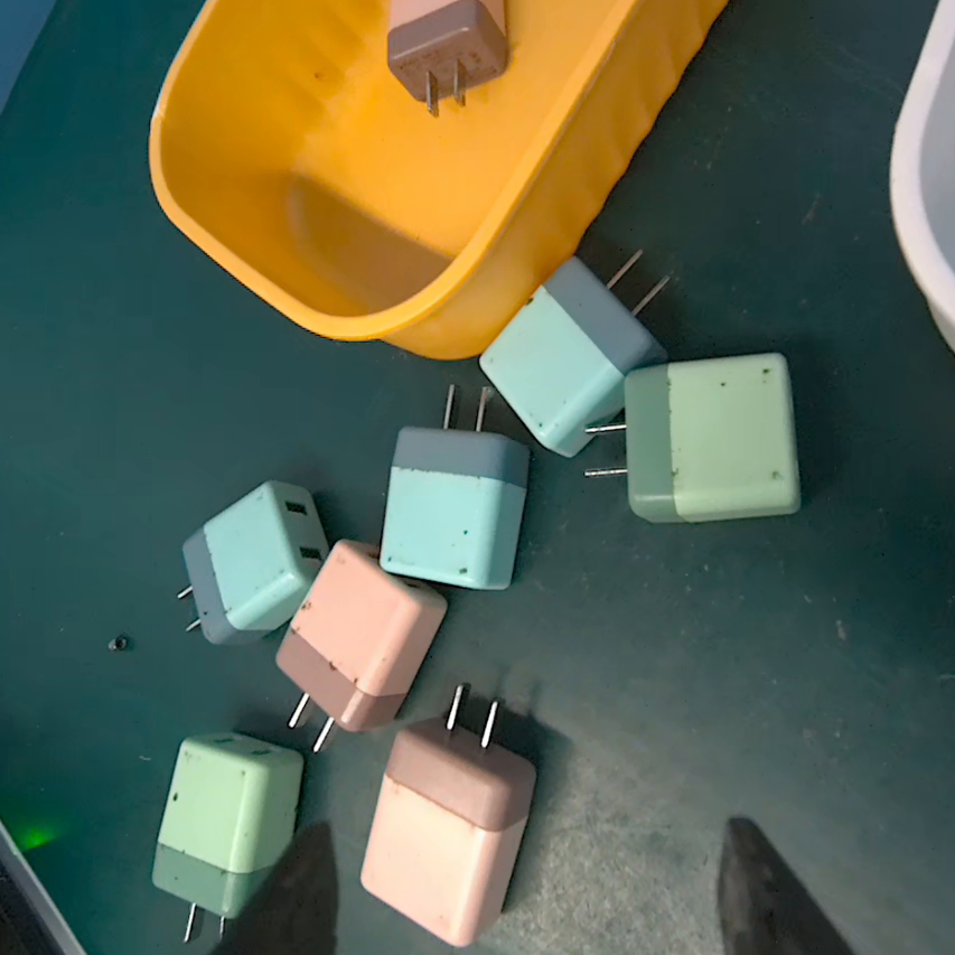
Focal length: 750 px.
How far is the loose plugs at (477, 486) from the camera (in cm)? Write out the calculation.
True span ≈ 4.5 cm
Opposite edges: (390, 474), (525, 494)
Span in pixels = √((525 − 390)² + (494 − 474)²) = 136 px
Depth = focal length × true span / span in pixels = 750 × 4.5 / 136 = 24.8 cm
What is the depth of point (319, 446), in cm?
29.9
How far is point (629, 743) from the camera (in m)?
0.227
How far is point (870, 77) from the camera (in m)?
0.239
